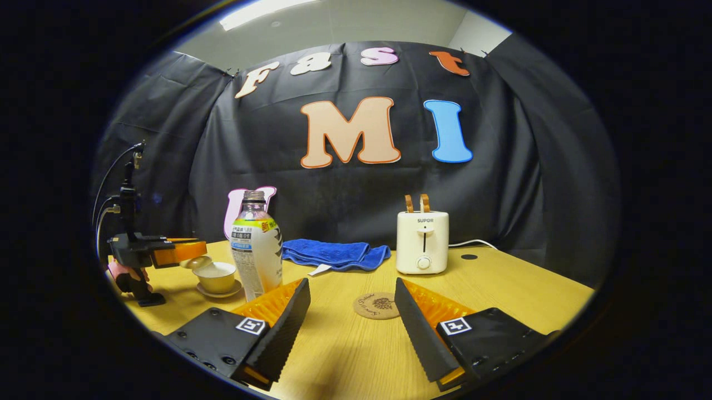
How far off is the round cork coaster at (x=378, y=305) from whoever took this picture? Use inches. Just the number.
10.6
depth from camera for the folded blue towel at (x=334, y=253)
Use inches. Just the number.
21.9
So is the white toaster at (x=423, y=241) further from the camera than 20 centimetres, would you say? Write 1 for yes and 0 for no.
1
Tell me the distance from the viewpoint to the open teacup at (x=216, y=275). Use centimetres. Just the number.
21.9
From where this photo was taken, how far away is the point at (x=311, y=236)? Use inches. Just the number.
29.5
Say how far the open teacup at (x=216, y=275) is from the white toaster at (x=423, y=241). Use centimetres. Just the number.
44.0
